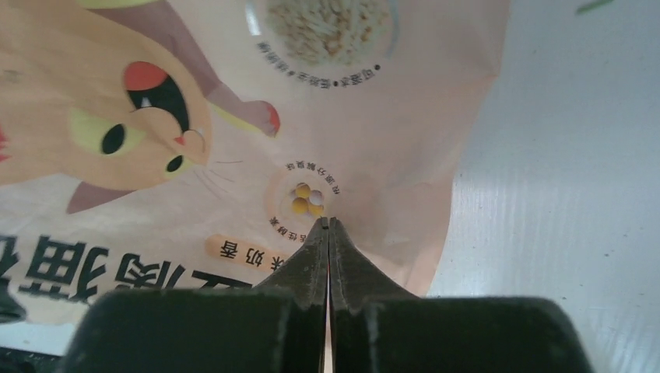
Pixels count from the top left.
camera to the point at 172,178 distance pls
14.7 cm
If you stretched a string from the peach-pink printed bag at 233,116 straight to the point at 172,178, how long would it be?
3.9 cm
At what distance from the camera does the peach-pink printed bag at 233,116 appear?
14.1 cm
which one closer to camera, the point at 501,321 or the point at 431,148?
The point at 501,321
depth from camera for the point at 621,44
11.4 cm
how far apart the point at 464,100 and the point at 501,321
11.3 cm
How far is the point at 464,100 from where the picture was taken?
12.8 cm
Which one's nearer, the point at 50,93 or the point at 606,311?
The point at 50,93
